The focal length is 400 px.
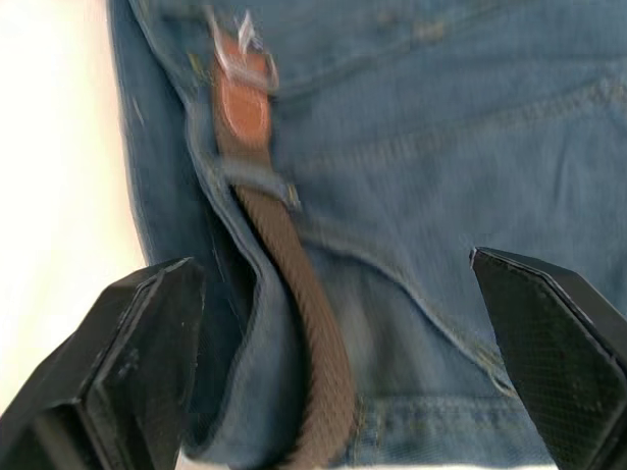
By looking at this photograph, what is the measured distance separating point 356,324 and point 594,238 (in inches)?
3.88

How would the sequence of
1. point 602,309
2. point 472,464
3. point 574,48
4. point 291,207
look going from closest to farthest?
point 602,309
point 472,464
point 291,207
point 574,48

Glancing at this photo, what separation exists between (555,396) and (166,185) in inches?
5.08

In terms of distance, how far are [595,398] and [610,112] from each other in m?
0.159

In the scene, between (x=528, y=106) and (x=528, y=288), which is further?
(x=528, y=106)

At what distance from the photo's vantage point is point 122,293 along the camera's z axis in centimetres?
7.1

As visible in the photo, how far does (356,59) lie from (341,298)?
117 mm

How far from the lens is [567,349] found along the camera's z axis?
67 mm

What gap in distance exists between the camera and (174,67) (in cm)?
16.4

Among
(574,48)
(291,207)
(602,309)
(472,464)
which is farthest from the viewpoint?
(574,48)

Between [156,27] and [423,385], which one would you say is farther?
[156,27]

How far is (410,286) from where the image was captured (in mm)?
136

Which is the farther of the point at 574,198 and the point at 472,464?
the point at 574,198

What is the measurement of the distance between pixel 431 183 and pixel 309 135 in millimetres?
54

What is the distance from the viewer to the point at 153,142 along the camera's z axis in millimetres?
149

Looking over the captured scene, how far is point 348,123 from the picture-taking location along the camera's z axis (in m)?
0.170

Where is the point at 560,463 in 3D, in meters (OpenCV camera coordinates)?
(0.044, 0.041, 0.070)

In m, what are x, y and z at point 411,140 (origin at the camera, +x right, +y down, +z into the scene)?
(0.041, -0.040, 0.167)

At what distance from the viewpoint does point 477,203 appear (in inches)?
6.10

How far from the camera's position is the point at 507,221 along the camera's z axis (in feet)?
0.498

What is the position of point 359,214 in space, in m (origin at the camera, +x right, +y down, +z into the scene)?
(0.018, -0.008, 0.155)

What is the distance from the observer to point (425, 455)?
0.373ft

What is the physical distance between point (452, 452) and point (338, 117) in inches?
5.15
